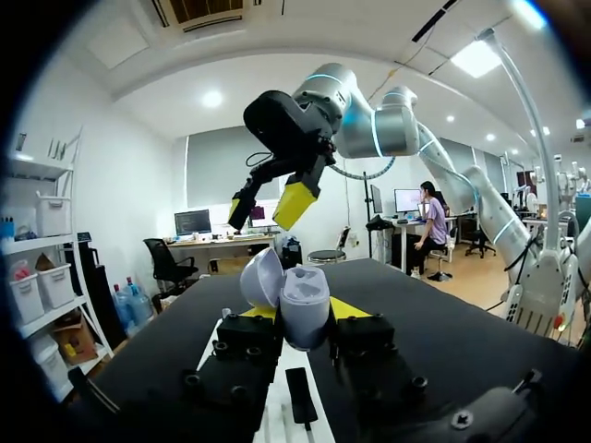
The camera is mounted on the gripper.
The actual distance between pixel (156, 186) and pixel (158, 147) is close to 0.6 meters.
The actual distance between pixel (319, 100) and pixel (196, 233) is close to 2.6 meters.
The actual distance between pixel (330, 189) and pixel (313, 260) is close to 1.6 meters.
The distance from the camera to pixel (156, 186) is 2.2 meters.
From where the picture was taken, pixel (463, 204) is about 0.5 meters away.
